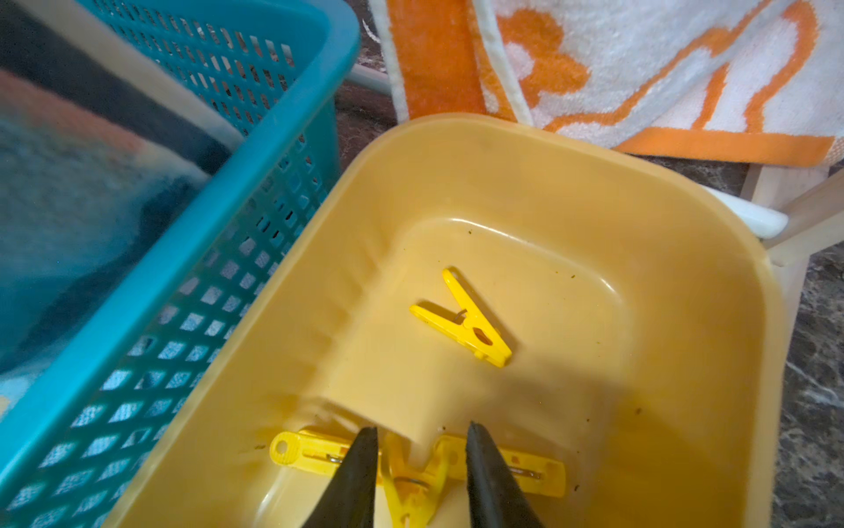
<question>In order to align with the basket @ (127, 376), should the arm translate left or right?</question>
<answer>left</answer>
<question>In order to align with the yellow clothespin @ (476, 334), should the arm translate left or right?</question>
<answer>right</answer>
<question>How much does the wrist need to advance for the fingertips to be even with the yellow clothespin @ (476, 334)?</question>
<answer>66mm</answer>
